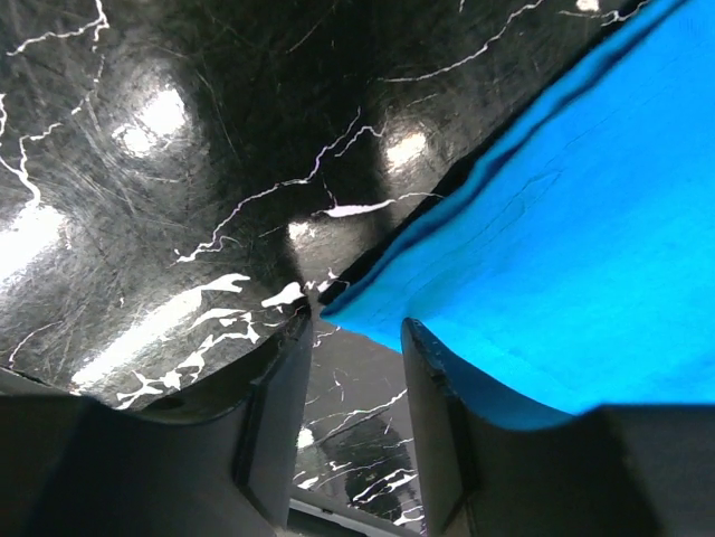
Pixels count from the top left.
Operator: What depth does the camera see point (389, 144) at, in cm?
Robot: 11.1 cm
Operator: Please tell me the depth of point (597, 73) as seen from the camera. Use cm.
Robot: 10.6 cm
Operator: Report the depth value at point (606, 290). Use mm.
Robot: 163 mm
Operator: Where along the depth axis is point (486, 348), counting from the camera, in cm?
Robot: 17.4 cm
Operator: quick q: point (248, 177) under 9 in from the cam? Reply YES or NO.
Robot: YES
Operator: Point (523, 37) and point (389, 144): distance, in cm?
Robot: 3.9 cm
